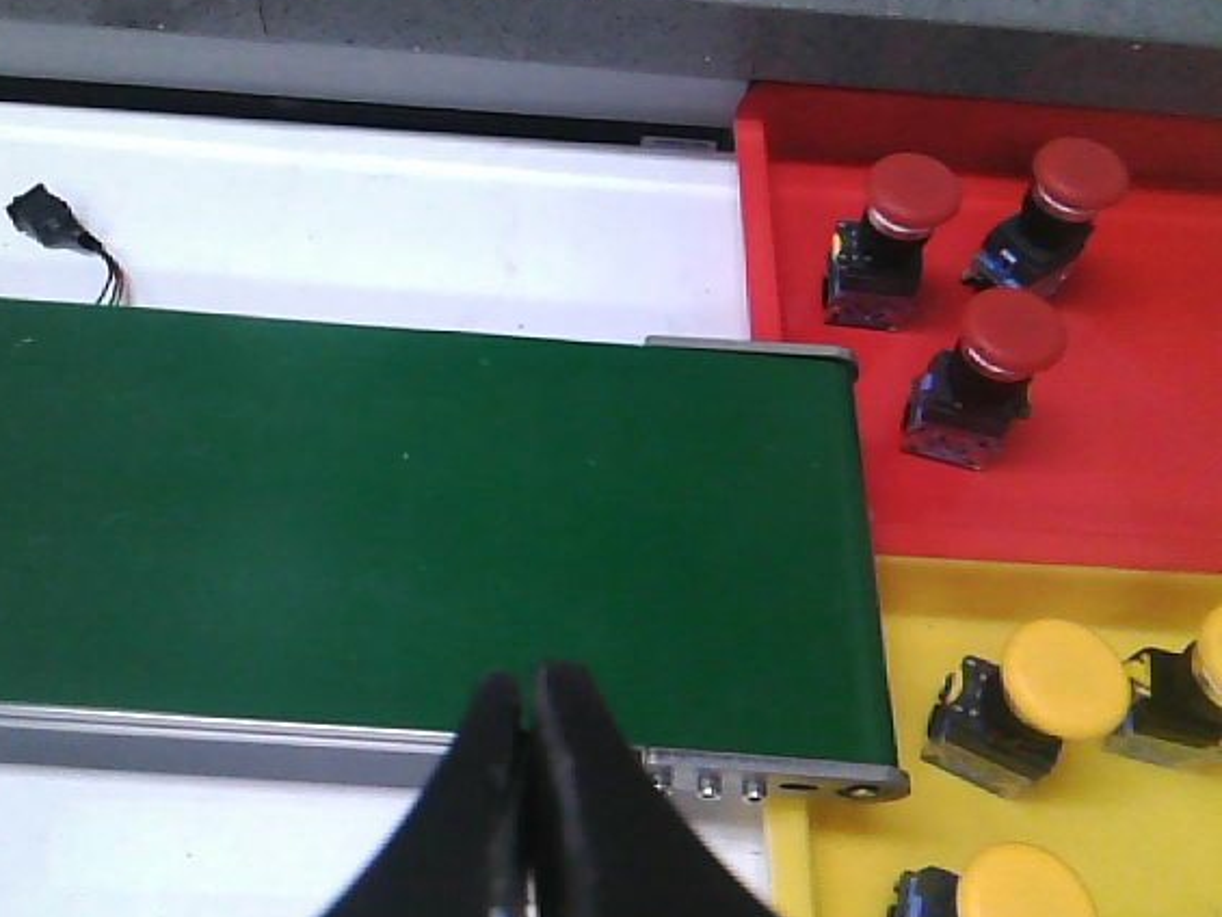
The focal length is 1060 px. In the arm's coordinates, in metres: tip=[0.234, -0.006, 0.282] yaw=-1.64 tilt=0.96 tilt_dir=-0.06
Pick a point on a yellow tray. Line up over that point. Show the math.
Yellow tray: at (1138, 827)
Going straight down, the gripper lands: below the image
Error right in the image ≈ 0.205 m
Error up in the image ≈ 0.060 m
Image right, in the arm's axes = (cos(yaw), sin(yaw)) = (cos(-1.64), sin(-1.64)) = (-0.069, -0.998)
Image up, in the arm's axes = (-sin(yaw), cos(yaw)) = (0.998, -0.069)
Move = error right × image right + error up × image up = 0.205 × (-0.069, -0.998) + 0.060 × (0.998, -0.069) = (0.046, -0.209) m
Goal = tip + move = (0.234, -0.006) + (0.046, -0.209) = (0.280, -0.215) m
Length of the move = √(0.046² + (-0.209)²) = 0.214 m
Lined up to begin with (within 0.02 m)? 0.214 ≥ 0.02, so no
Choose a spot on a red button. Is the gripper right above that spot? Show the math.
Red button: at (1013, 329)
Going straight down, the gripper lands: below the image
Error right in the image ≈ 0.175 m
Error up in the image ≈ 0.216 m
Image right, in the arm's axes = (cos(yaw), sin(yaw)) = (cos(-1.64), sin(-1.64)) = (-0.069, -0.998)
Image up, in the arm's axes = (-sin(yaw), cos(yaw)) = (0.998, -0.069)
Move = error right × image right + error up × image up = 0.175 × (-0.069, -0.998) + 0.216 × (0.998, -0.069) = (0.203, -0.190) m
Goal = tip + move = (0.234, -0.006) + (0.203, -0.190) = (0.437, -0.196) m
Length of the move = √(0.203² + (-0.190)²) = 0.278 m
Lined up (within 0.02 m)? 0.278 ≥ 0.02, so no
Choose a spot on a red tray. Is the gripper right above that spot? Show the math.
Red tray: at (1108, 481)
Going straight down, the gripper lands: below the image
Error right in the image ≈ 0.237 m
Error up in the image ≈ 0.200 m
Image right, in the arm's axes = (cos(yaw), sin(yaw)) = (cos(-1.64), sin(-1.64)) = (-0.069, -0.998)
Image up, in the arm's axes = (-sin(yaw), cos(yaw)) = (0.998, -0.069)
Move = error right × image right + error up × image up = 0.237 × (-0.069, -0.998) + 0.200 × (0.998, -0.069) = (0.183, -0.250) m
Goal = tip + move = (0.234, -0.006) + (0.183, -0.250) = (0.417, -0.256) m
Length of the move = √(0.183² + (-0.250)²) = 0.310 m
Lined up (within 0.02 m)? 0.310 ≥ 0.02, so no
